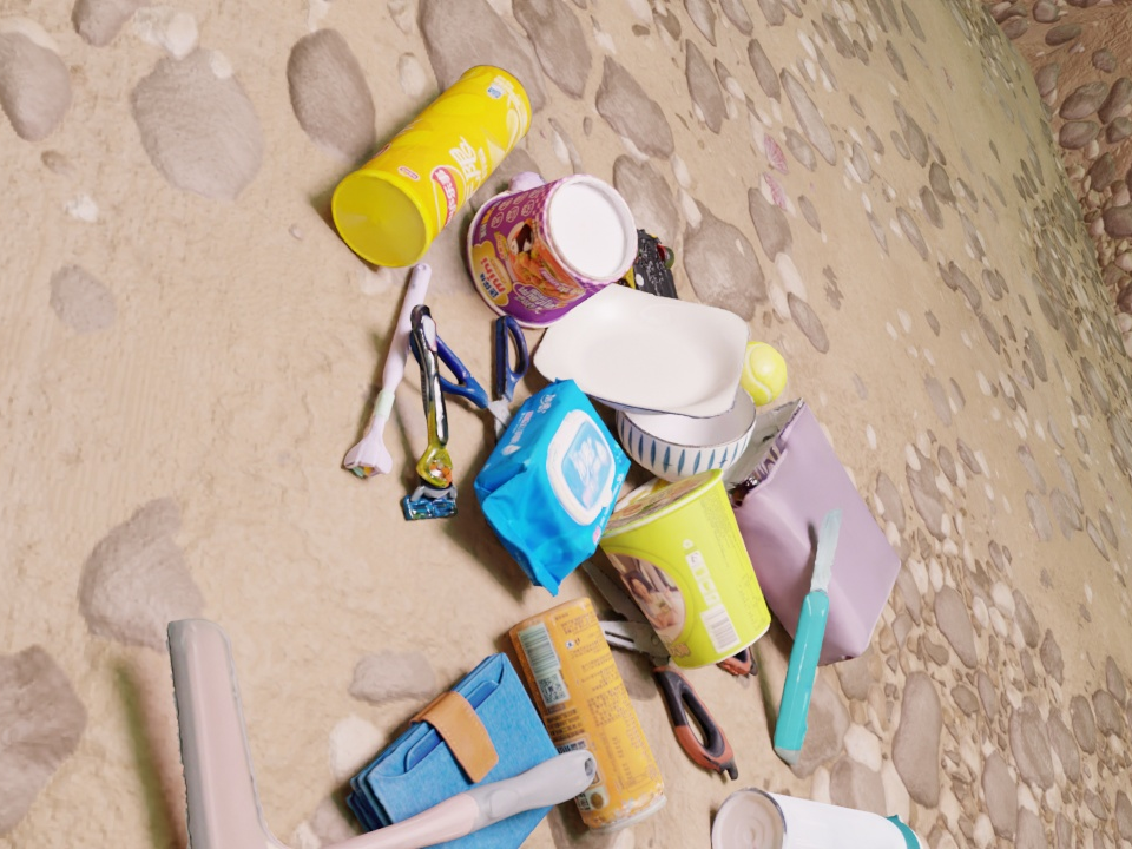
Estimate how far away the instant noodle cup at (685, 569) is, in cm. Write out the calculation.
Opposite edges: (650, 482), (714, 664)
True size parallel to the image plane ≈ 14.4 cm
Size in pixels = √((714 - 650)² + (664 - 482)²) = 193 px
Focal length ≈ 1080 px
Depth = focal length · true size / size in pixels = 1080 · 14.4 / 193 = 80.6 cm
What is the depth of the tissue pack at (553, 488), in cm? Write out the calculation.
Opposite edges: (604, 422), (499, 541)
True size parallel to the image plane ≈ 11.2 cm
Size in pixels = √((604 - 499)² + (541 - 422)²) = 159 px
Depth = focal length · true size / size in pixels = 1080 · 11.2 / 159 = 76.1 cm
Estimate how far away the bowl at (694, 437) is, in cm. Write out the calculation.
Opposite edges: (619, 443), (756, 414)
True size parallel to the image plane ≈ 11.7 cm
Size in pixels = √((756 - 619)² + (443 - 414)²) = 140 px
Depth = focal length · true size / size in pixels = 1080 · 11.7 / 140 = 90.3 cm
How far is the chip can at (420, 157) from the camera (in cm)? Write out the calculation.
Opposite edges: (519, 81), (351, 250)
True size parallel to the image plane ≈ 17.8 cm
Size in pixels = √((519 - 351)² + (250 - 81)²) = 238 px
Depth = focal length · true size / size in pixels = 1080 · 17.8 / 238 = 80.8 cm
